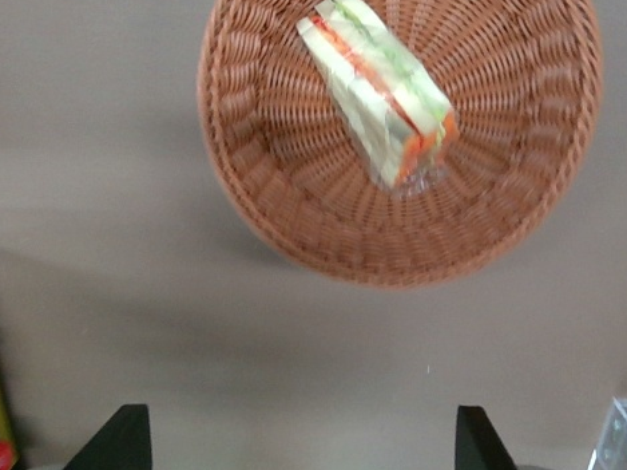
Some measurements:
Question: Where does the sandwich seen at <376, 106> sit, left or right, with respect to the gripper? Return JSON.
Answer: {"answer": "right"}

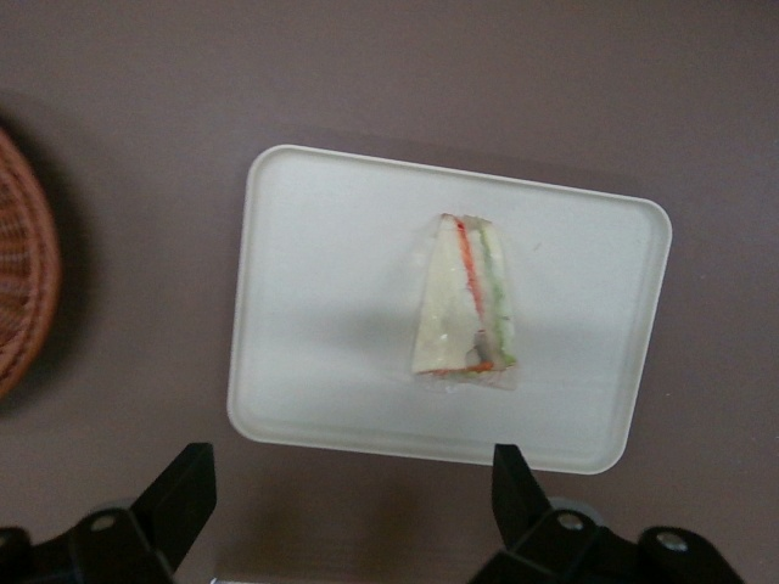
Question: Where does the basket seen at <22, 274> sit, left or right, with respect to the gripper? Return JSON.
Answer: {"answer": "left"}

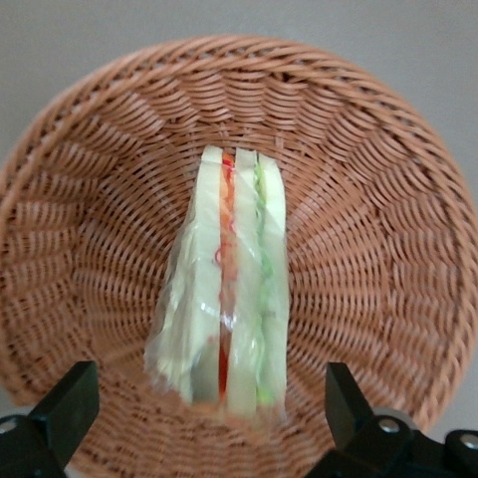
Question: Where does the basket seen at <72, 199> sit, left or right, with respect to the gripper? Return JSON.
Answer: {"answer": "left"}

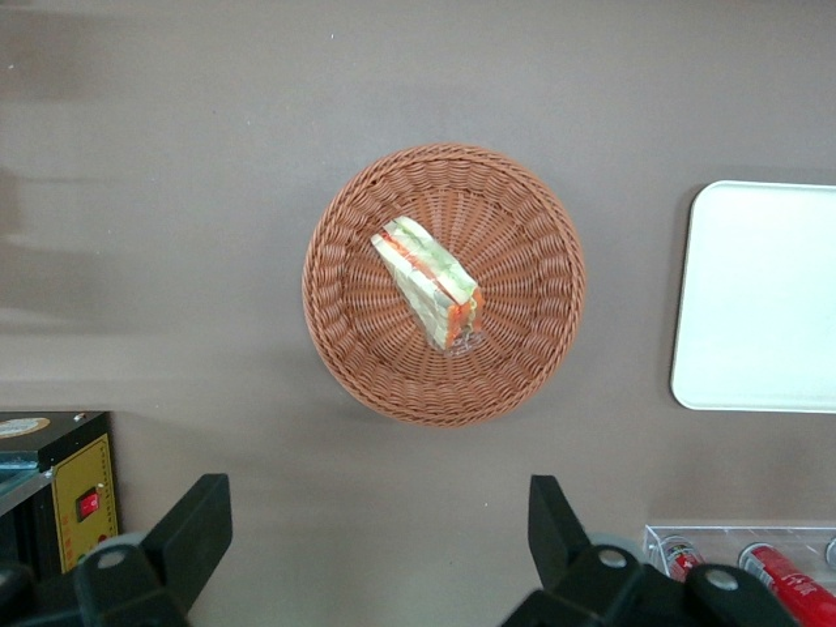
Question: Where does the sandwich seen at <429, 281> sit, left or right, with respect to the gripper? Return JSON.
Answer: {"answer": "right"}

